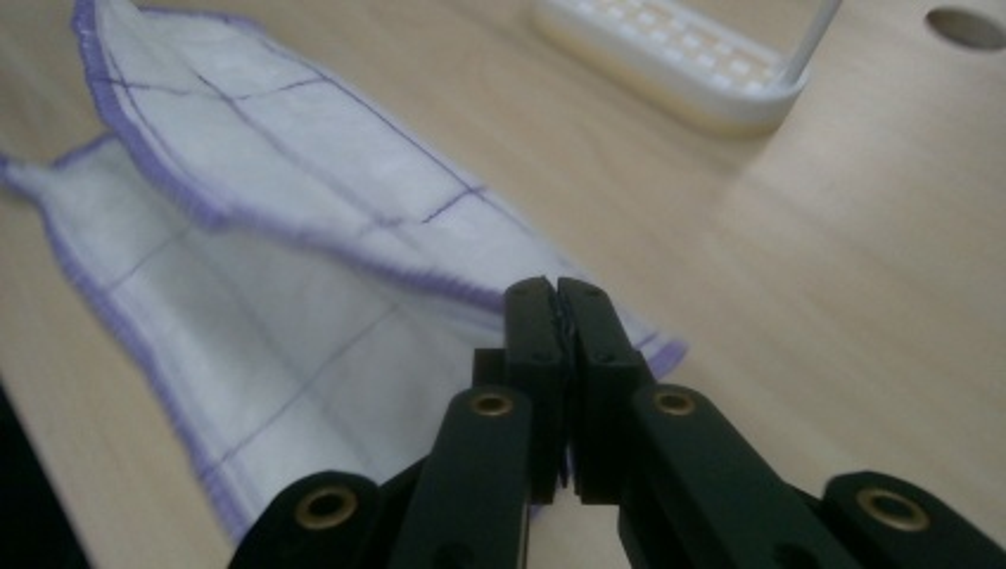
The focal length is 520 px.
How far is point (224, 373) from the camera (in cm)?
19.0
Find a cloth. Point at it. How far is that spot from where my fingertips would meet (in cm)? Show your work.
Where the fingertips would meet: at (542, 314), depth ≈ 11.2 cm
Cloth: at (290, 257), depth ≈ 21.0 cm
Forward = object depth − fingertip depth = 21.0 − 11.2 = 9.8 cm
Right of the fingertips ≈ -9.5 cm
Down from the fingertips ≈ -1.8 cm
Total distance = √(forward² + right² + down²) = √(9.8² + (-9.5)² + (-1.8)²) = 13.8 cm
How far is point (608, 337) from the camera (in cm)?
8.3
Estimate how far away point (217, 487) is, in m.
0.169
